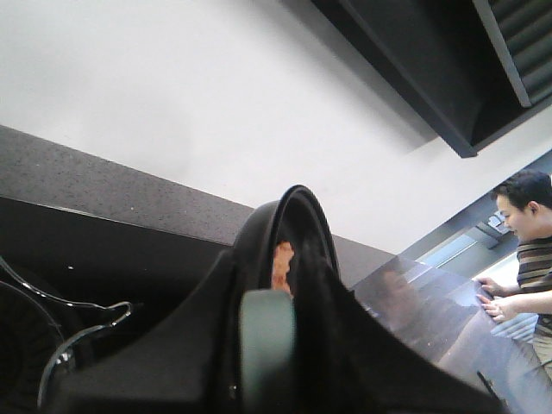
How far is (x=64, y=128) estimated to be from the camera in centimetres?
47.8

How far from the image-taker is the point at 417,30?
487 mm

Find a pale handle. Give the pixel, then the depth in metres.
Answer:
(267, 346), 0.087 metres

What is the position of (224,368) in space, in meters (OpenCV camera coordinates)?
(-0.009, 0.033, 0.077)

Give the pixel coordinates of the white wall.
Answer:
(172, 87)

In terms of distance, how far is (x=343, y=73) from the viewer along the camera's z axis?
22.18 inches

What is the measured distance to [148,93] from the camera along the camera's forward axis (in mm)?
479

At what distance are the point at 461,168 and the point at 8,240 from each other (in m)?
0.836

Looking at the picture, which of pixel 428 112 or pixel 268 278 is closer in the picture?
pixel 268 278

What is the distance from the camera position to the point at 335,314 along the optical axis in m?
0.086

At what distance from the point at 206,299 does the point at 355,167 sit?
68.9 cm

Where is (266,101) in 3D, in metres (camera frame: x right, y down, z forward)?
(-0.013, -0.113, 0.553)

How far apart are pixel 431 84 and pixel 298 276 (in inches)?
20.36

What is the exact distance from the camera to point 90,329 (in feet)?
0.977

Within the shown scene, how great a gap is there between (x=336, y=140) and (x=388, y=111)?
0.298 feet

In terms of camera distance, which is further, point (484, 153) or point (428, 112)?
point (484, 153)

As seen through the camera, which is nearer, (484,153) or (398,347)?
(398,347)

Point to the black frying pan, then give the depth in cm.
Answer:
(297, 233), 24.5 cm

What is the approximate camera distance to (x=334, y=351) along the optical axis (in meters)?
0.076

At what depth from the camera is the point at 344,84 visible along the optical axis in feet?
1.909

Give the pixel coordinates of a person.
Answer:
(526, 260)
